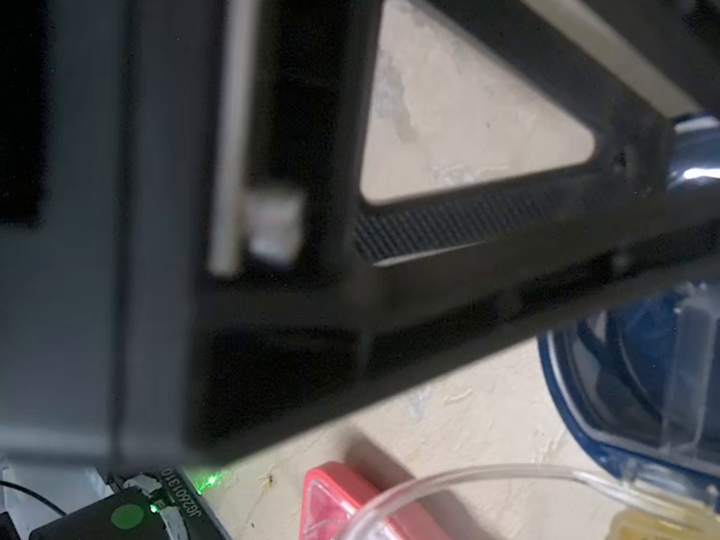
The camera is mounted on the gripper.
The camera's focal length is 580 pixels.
- what depth is the spot at [255, 494] at
Use a full sentence.
- From the lens, the spot at [255, 494] is about 0.304 metres away.
- In three-dimensional space, how far apart are the spot at [421, 451] and the spot at [255, 494]? Use a full sentence.
- Between the spot at [421, 451] and the spot at [255, 494], the distance is 0.131 metres.
- Looking at this photo, would you say the spot at [447, 448] is nearer to the camera than the spot at [546, 458]?
- No
- Would you say the spot at [421, 451] lies more than 0.5 metres from where the camera is?
- No
- The spot at [182, 519] or the spot at [567, 385]: which one is farther away from the camera? Use a full sentence.
- Of the spot at [182, 519] and the spot at [567, 385], the one sitting further away is the spot at [182, 519].
- What distance separates the spot at [177, 476] from the camera? Use a full sentence.
- The spot at [177, 476] is at a depth of 0.373 metres.
